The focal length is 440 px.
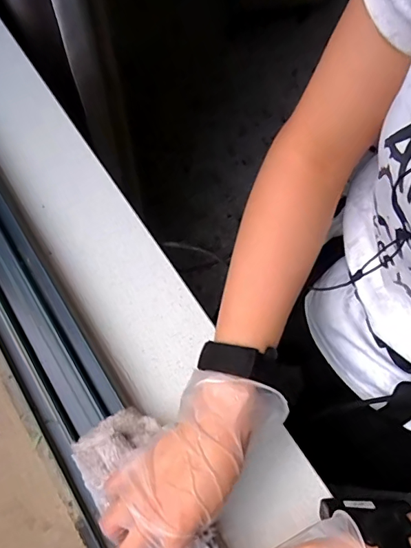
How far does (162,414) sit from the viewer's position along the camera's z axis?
410 millimetres

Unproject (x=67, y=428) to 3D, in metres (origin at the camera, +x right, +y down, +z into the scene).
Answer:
(-0.128, 0.144, 0.402)

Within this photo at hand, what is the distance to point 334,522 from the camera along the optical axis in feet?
1.029

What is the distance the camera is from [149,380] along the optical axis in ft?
1.410

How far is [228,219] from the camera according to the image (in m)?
1.537

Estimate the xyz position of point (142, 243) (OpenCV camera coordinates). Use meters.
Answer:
(-0.070, -0.031, 0.491)

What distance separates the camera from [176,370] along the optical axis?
435mm

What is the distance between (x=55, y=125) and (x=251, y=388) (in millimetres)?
433

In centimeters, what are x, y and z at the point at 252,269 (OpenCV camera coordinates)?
(3.6, -0.2, 34.0)

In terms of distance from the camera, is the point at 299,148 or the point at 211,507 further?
the point at 299,148

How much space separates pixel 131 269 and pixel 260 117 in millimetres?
1427

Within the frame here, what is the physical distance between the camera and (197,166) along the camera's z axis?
1.663 meters

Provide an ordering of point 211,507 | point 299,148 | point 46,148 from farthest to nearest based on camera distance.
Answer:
point 46,148
point 299,148
point 211,507

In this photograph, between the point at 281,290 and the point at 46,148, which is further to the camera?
the point at 46,148

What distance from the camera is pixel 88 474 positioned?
0.359 metres

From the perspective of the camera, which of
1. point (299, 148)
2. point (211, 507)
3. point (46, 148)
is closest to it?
point (211, 507)

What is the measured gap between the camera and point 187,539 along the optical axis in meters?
0.295

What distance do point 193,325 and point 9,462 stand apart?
217 mm

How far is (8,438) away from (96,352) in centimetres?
11.6

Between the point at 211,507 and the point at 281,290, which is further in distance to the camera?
the point at 281,290

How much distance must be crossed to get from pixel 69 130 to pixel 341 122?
37.7 cm

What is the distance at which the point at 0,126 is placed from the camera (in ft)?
1.827

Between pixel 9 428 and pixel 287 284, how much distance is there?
303 millimetres
